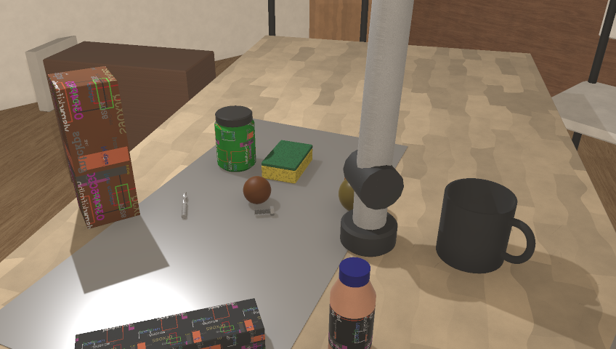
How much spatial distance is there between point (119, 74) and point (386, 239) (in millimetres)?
1449

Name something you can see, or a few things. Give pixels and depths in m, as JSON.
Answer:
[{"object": "jar", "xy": [234, 138], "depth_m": 0.870}, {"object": "sponge", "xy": [287, 161], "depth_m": 0.877}, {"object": "bottle", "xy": [351, 307], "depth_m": 0.511}, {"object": "mug", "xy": [479, 231], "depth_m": 0.651}]

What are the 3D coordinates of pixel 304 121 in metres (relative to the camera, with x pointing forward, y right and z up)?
(1.100, -0.008, 0.108)

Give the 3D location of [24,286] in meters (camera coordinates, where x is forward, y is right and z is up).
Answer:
(0.651, -0.346, -0.137)

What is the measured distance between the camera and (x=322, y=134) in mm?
1045

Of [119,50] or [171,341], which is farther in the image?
[119,50]

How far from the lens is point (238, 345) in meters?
0.544

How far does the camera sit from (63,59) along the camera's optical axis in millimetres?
1895

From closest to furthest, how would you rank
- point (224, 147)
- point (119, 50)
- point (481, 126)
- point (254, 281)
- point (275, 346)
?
point (275, 346), point (254, 281), point (224, 147), point (481, 126), point (119, 50)

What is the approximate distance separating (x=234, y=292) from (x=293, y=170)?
27.1 centimetres

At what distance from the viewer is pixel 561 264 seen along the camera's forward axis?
0.699 m

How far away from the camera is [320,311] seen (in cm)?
61.9

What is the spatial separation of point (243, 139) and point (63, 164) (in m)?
1.684

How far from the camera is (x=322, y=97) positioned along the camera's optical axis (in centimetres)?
122.5

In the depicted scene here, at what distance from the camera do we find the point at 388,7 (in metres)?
0.566

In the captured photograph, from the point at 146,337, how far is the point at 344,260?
0.212 metres

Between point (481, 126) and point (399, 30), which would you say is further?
point (481, 126)

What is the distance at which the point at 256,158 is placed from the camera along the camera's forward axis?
3.127 feet
